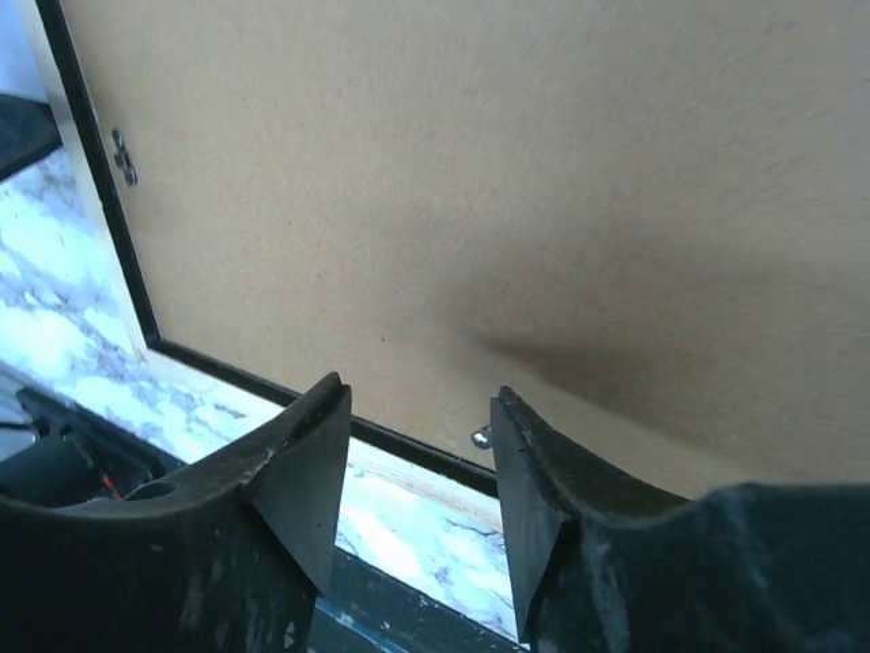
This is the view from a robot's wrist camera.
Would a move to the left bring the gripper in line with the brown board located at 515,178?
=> No
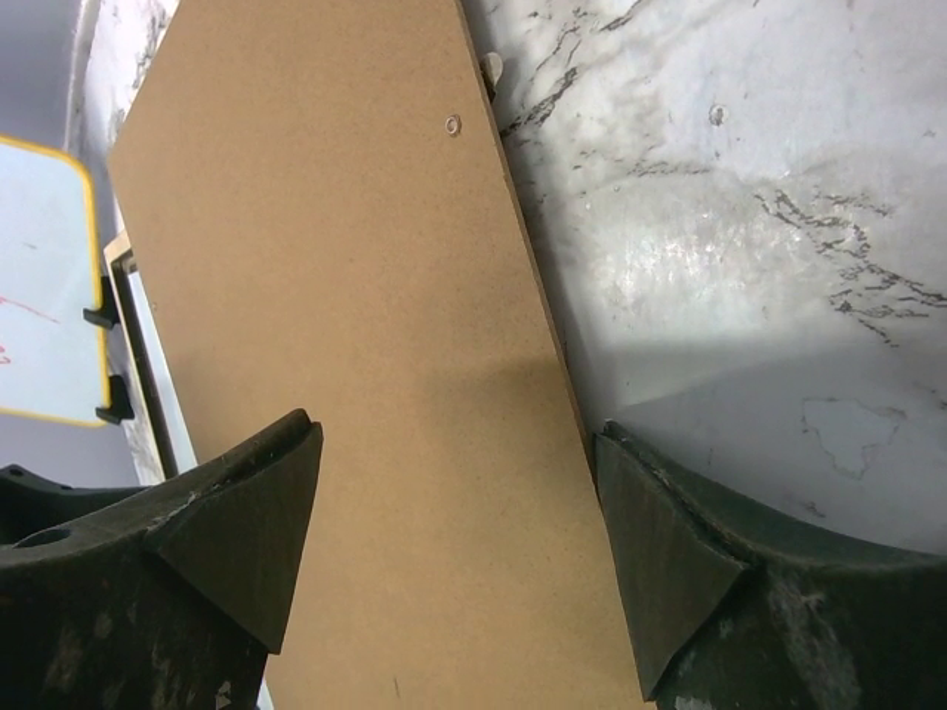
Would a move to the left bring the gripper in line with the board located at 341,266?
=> Yes
